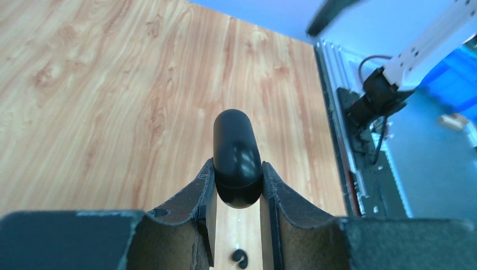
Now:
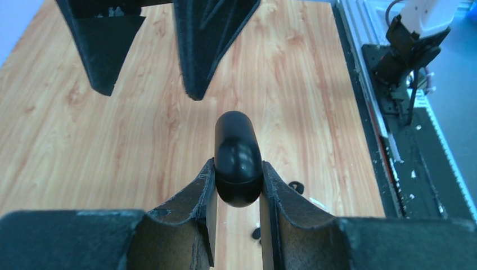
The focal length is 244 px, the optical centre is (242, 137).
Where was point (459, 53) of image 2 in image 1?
[408, 110]
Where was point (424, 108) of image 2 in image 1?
[384, 151]
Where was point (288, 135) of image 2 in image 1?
[271, 159]
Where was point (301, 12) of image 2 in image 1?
[288, 47]
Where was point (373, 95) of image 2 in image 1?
[344, 133]
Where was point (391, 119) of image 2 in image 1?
[359, 157]
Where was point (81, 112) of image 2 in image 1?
[50, 98]
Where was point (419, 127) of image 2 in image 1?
[380, 168]
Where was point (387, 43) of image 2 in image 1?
[358, 90]
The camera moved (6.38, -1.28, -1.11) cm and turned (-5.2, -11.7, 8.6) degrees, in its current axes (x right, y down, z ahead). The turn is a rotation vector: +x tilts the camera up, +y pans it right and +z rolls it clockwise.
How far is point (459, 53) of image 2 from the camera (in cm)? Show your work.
Match in image 1: (408, 110)
Lens distortion: small
Corrected for the turn = (408, 110) rotated by (5.2, 11.7, -8.6) degrees = (489, 46)
Parallax in x = 489 − 459 = 30 px
Pixels from centre = 489 − 242 = 247 px
Depth = (focal length × move right − pixels from centre × move ahead) / parallax = (244 × 6.38 − 247 × (-1.11)) / 30 = (1556.72 − (-274.17)) / 30 = 1830.89 / 30 = 61.0 cm
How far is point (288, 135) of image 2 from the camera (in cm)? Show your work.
Match in image 1: (271, 159)
Lens distortion: small
Corrected for the turn = (271, 159) rotated by (5.2, 11.7, -8.6) degrees = (325, 129)
Parallax in x = 325 − 288 = 37 px
Pixels from centre = 325 − 242 = 83 px
Depth = (focal length × move right − pixels from centre × move ahead) / parallax = (244 × 6.38 − 83 × (-1.11)) / 37 = (1556.72 − (-92.13)) / 37 = 1648.85 / 37 = 44.6 cm
